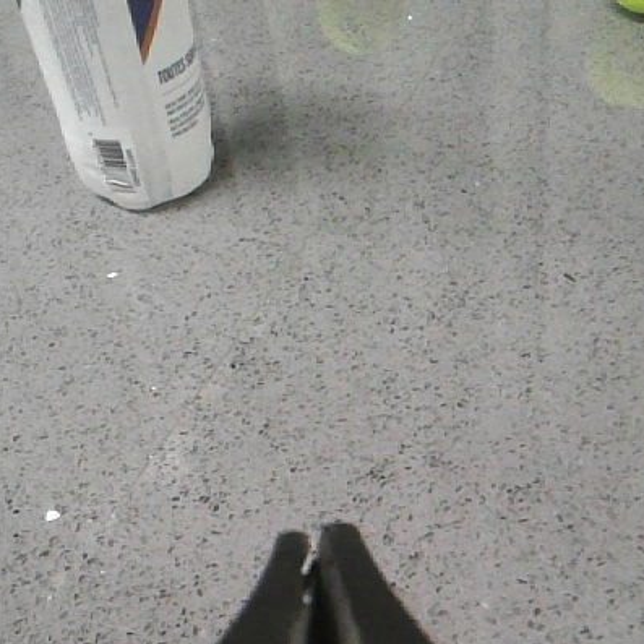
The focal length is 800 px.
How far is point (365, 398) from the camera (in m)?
0.316
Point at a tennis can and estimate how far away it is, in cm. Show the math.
Position in the image: (127, 98)
Edge pixels: (55, 110), (205, 83)
Size in the image = sqrt((205 - 55)**2 + (110 - 83)**2) = 152 px
Real size ~ 7.2 cm
Distance = focal length * real size / size in the image = 800 * 7.2 / 152 = 37.9 cm
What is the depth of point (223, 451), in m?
0.304
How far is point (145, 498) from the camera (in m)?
0.292
